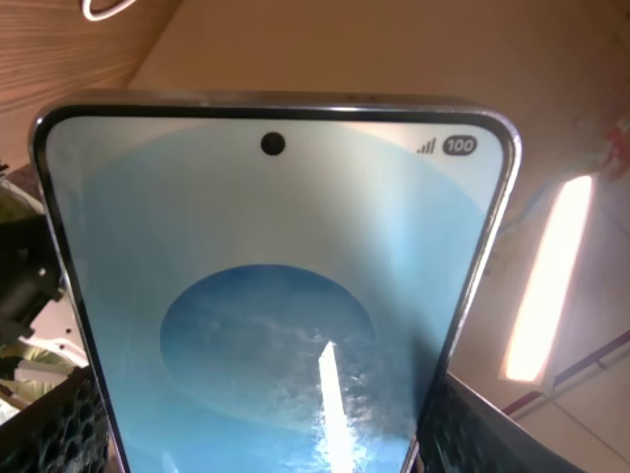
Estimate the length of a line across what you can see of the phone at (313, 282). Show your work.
Actual span ≈ 6.8 cm
Edges: (68, 282), (477, 282)
Span in the image = 477 − 68 = 409 px
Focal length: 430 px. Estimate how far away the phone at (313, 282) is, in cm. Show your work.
Distance = focal length × actual span ÷ span in the image = 430 × 6.8 ÷ 409 = 7.1 cm
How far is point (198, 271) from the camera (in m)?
0.070
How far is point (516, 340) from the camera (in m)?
1.939
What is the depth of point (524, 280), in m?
2.148
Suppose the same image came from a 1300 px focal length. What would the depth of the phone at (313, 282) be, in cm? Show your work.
Distance = focal length × actual span ÷ span in the image = 1300 × 6.8 ÷ 409 = 21.6 cm
